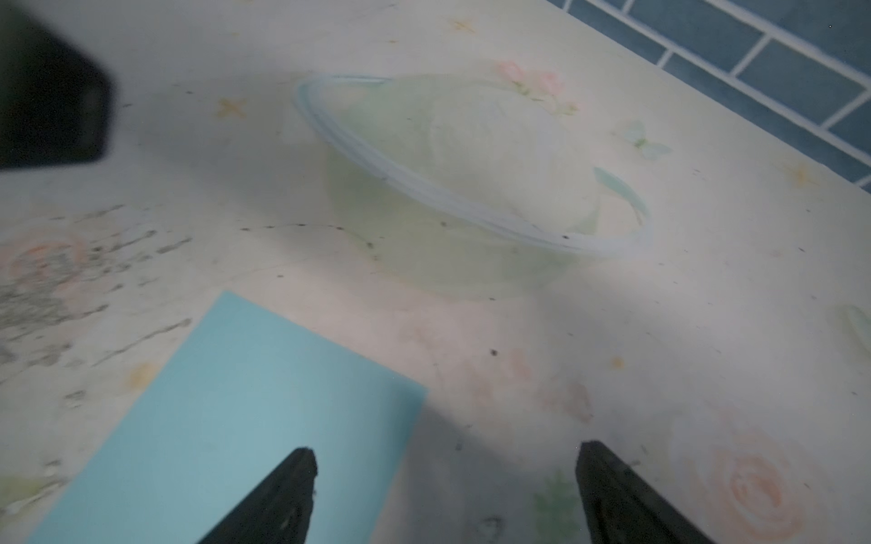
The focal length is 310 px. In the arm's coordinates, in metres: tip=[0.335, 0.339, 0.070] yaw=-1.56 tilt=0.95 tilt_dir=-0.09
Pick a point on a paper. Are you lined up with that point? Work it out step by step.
Paper: at (258, 390)
Going straight down, the gripper lands at: (426, 454)
Error right in the image ≈ -0.082 m
Error up in the image ≈ 0.025 m
Image right, in the arm's axes = (cos(yaw), sin(yaw)) = (cos(-1.56), sin(-1.56)) = (0.011, -1.000)
Image up, in the arm's axes = (-sin(yaw), cos(yaw)) = (1.000, 0.011)
Move = error right × image right + error up × image up = -0.082 × (0.011, -1.000) + 0.025 × (1.000, 0.011) = (0.024, 0.082) m
New position = tip + move = (0.335, 0.339) + (0.024, 0.082) = (0.359, 0.421) m
Distance to move = √(0.024² + 0.082²) = 0.085 m
Lined up (within 0.02 m)? 0.085 ≥ 0.02, so no
